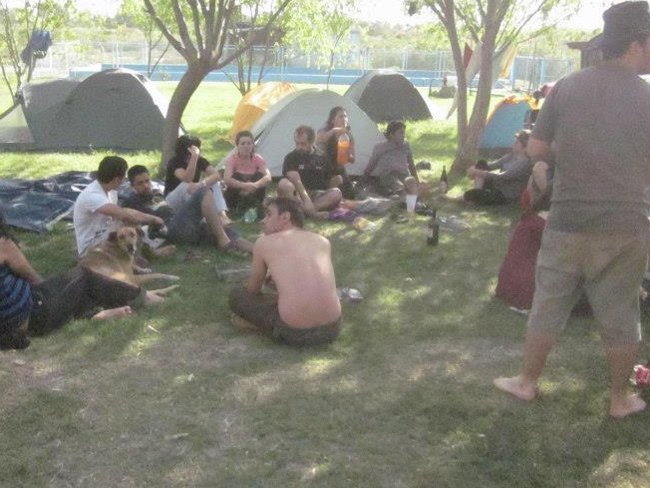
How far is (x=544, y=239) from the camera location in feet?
10.8

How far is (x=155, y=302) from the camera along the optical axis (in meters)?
4.83

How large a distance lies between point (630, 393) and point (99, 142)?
9325mm

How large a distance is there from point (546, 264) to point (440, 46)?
1093 inches

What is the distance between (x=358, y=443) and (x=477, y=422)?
1.89 feet

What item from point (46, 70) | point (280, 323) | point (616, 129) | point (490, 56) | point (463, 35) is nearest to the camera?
point (616, 129)

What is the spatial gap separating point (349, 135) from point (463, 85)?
9.03ft

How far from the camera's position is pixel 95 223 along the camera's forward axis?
514 cm

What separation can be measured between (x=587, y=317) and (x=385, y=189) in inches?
156

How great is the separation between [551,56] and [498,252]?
103 feet

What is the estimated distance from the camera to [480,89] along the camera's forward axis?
32.2ft

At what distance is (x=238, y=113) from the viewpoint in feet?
38.5

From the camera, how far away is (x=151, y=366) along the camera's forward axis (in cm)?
394

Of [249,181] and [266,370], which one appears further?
[249,181]

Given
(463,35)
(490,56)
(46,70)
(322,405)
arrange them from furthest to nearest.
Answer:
(46,70) > (463,35) > (490,56) > (322,405)

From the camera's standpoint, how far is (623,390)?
11.3ft

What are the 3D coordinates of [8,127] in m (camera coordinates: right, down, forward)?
(-4.72, -1.74, 11.03)

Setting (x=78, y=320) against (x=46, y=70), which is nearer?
(x=78, y=320)

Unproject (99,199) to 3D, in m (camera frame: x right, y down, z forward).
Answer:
(-1.54, -0.31, 5.07)

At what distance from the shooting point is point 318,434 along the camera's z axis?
327 centimetres

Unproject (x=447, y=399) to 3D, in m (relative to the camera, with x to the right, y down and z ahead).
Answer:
(0.59, 0.75, 3.63)

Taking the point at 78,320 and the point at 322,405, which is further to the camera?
the point at 78,320

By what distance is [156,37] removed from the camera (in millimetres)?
24223
